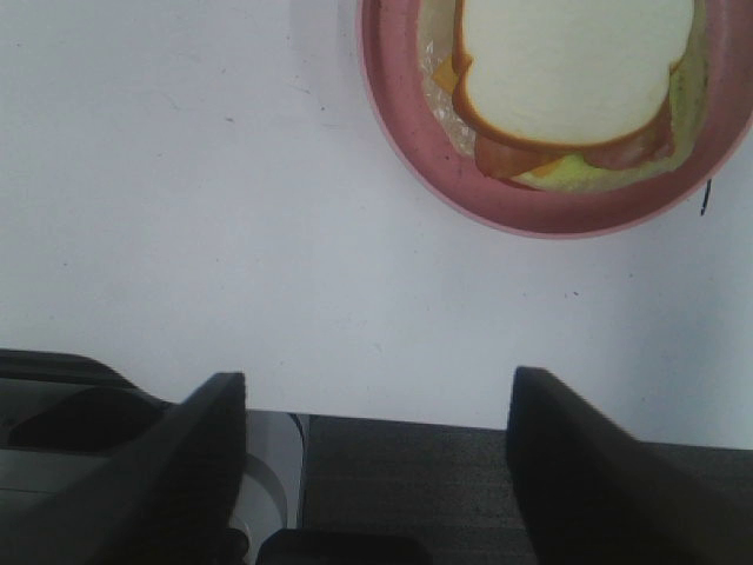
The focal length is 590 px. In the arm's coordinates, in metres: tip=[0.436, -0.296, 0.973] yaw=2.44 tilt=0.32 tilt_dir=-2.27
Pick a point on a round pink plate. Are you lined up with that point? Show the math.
Round pink plate: at (406, 141)
Where the gripper would land: (368, 301)
Error right in the image ≈ 0.019 m
Error up in the image ≈ 0.086 m
Image right, in the arm's axes = (cos(yaw), sin(yaw)) = (cos(2.44), sin(2.44)) = (-0.764, 0.645)
Image up, in the arm's axes = (-sin(yaw), cos(yaw)) = (-0.645, -0.764)
Move = error right · image right + error up · image up = 0.019 · (-0.764, 0.645) + 0.086 · (-0.645, -0.764) = (-0.070, -0.053) m
New position = tip + move = (0.436, -0.296) + (-0.070, -0.053) = (0.366, -0.349) m
Length of the move = √((-0.070)² + (-0.053)²) = 0.088 m
Lined up (within 0.02 m)? 0.088 ≥ 0.02, so no
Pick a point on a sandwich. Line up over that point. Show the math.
Sandwich: at (577, 82)
Where the gripper would land: (368, 301)
Error right in the image ≈ 0.093 m
Error up in the image ≈ 0.107 m
Image right, in the arm's axes = (cos(yaw), sin(yaw)) = (cos(2.44), sin(2.44)) = (-0.764, 0.645)
Image up, in the arm's axes = (-sin(yaw), cos(yaw)) = (-0.645, -0.764)
Move = error right · image right + error up · image up = 0.093 · (-0.764, 0.645) + 0.107 · (-0.645, -0.764) = (-0.140, -0.022) m
New position = tip + move = (0.436, -0.296) + (-0.140, -0.022) = (0.296, -0.318) m
Length of the move = √((-0.140)² + (-0.022)²) = 0.142 m
Lined up before the move (within 0.02 m)? 0.142 ≥ 0.02, so no
